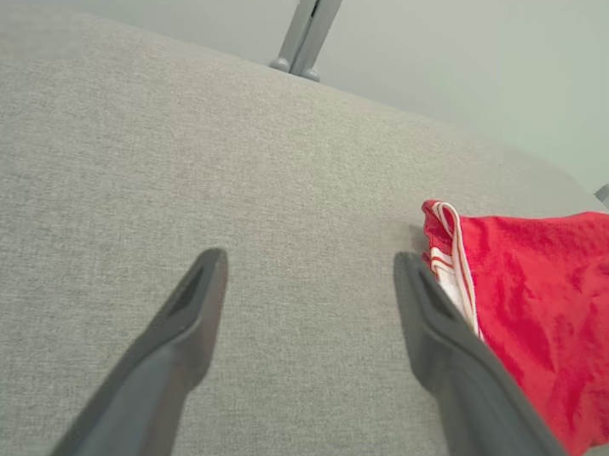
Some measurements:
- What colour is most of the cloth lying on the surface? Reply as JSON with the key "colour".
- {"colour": "red"}
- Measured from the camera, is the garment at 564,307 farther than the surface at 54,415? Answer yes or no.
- Yes
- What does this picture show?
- A gripper's two dark fingers reach over a grey textured surface, with a piece of red fabric with white trim lying at the right.
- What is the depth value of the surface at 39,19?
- Around 36.4 centimetres
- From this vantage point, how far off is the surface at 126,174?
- Around 27.0 centimetres
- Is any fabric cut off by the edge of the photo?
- Yes, on the right side.
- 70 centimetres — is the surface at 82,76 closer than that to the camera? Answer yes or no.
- Yes
